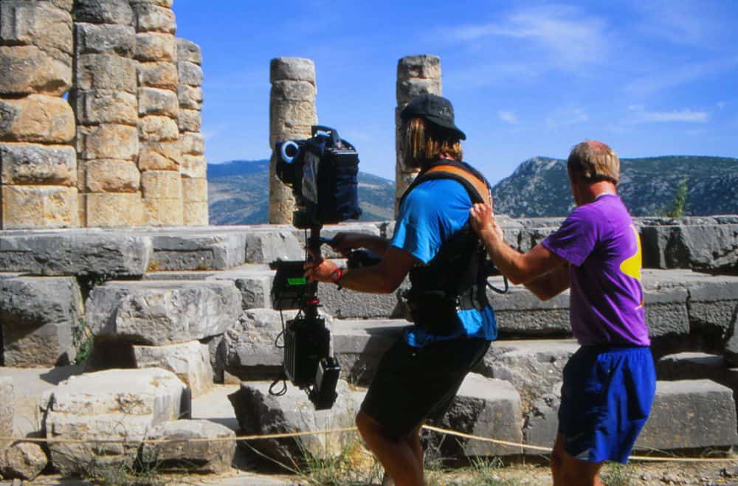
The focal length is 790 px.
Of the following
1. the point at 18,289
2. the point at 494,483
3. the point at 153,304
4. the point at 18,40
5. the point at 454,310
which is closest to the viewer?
the point at 454,310

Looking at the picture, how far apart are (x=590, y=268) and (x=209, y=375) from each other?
4.53m

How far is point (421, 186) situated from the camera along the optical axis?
3064 millimetres

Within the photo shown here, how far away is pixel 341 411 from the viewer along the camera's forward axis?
16.4 ft

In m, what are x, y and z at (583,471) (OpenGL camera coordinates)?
(0.82, -0.88, -3.01)

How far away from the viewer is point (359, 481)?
4.41m

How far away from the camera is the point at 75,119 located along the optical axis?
46.6 ft

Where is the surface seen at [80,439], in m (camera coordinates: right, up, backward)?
(-1.71, -1.17, -4.68)

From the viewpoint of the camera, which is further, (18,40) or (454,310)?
(18,40)

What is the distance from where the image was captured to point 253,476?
471 cm

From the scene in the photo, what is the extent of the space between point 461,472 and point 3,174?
28.6 feet

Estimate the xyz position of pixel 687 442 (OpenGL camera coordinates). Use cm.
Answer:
(200, -125, -495)

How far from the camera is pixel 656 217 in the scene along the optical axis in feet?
50.2

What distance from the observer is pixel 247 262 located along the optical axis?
10172mm

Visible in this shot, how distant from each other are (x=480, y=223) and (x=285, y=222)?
17.9 metres

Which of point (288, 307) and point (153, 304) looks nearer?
point (288, 307)

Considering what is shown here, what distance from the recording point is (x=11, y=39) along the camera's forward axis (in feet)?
36.3

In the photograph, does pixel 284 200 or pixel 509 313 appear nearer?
pixel 509 313

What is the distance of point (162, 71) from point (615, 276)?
1597cm

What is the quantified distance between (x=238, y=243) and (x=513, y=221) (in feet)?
22.4

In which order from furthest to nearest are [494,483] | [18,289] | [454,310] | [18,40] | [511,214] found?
[511,214] > [18,40] > [18,289] > [494,483] > [454,310]

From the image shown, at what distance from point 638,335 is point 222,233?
23.5 ft

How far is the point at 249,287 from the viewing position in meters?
7.73
